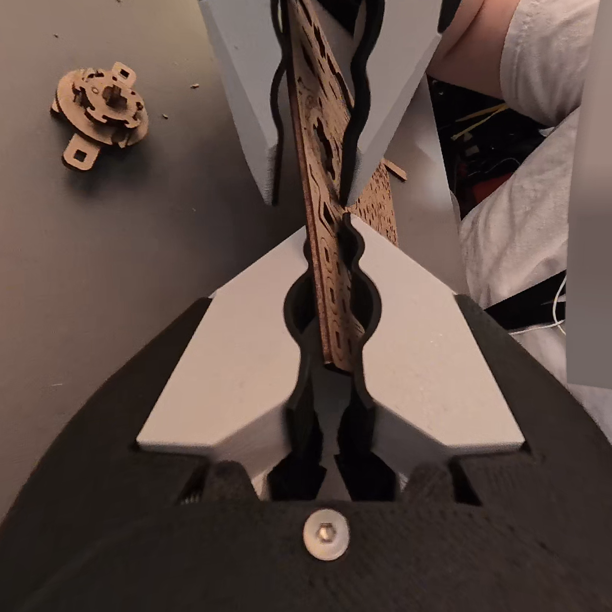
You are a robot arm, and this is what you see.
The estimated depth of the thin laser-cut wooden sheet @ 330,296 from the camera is 0.112 metres.
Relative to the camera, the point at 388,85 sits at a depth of 0.117 metres.
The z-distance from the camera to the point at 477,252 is 0.368 metres.
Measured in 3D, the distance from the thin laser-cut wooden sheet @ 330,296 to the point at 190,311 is 0.038 metres.
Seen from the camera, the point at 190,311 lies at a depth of 0.095 metres.
